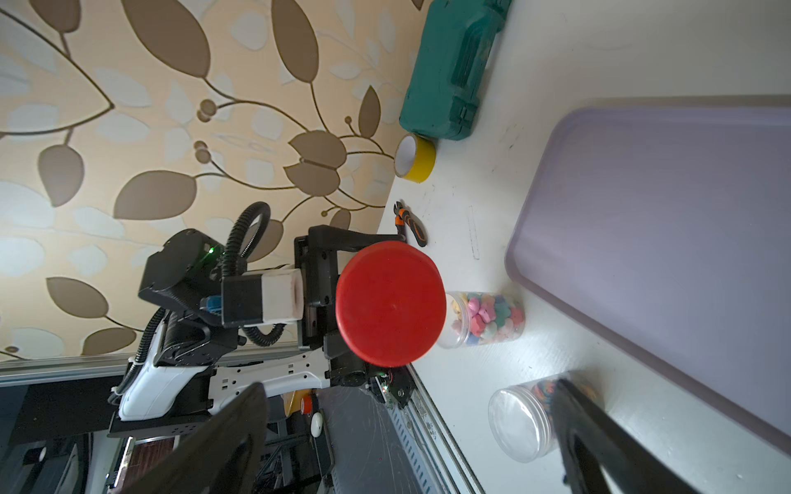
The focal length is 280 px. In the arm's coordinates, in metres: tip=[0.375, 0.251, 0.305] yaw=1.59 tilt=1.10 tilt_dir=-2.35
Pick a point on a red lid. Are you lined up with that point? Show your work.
Red lid: pixel (391, 292)
Going straight down, the gripper lands at: (655, 346)
Error right in the picture ≈ -0.046 m
Error up in the picture ≈ 0.037 m
Picture right, in the arm's axes = (cos(yaw), sin(yaw)) = (cos(1.59), sin(1.59)) = (-0.019, 1.000)
Picture up, in the arm's axes = (-sin(yaw), cos(yaw)) = (-1.000, -0.019)
Move = error right · picture right + error up · picture up = -0.046 · (-0.019, 1.000) + 0.037 · (-1.000, -0.019) = (-0.036, -0.047) m
New position = tip + move = (0.375, 0.251) + (-0.036, -0.047) = (0.339, 0.204) m
Distance to move = √((-0.036)² + (-0.047)²) = 0.059 m
Lined up (within 0.02 m)? 0.059 ≥ 0.02, so no
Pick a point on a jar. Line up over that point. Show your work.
Jar: pixel (484, 318)
Going straight down, the gripper lands at: (655, 346)
Error right in the picture ≈ -0.138 m
Error up in the picture ≈ 0.022 m
Picture right, in the arm's axes = (cos(yaw), sin(yaw)) = (cos(1.59), sin(1.59)) = (-0.019, 1.000)
Picture up, in the arm's axes = (-sin(yaw), cos(yaw)) = (-1.000, -0.019)
Move = error right · picture right + error up · picture up = -0.138 · (-0.019, 1.000) + 0.022 · (-1.000, -0.019) = (-0.019, -0.138) m
New position = tip + move = (0.375, 0.251) + (-0.019, -0.138) = (0.356, 0.113) m
Distance to move = √((-0.019)² + (-0.138)²) = 0.139 m
Lined up to begin with (within 0.02 m)? 0.139 ≥ 0.02, so no
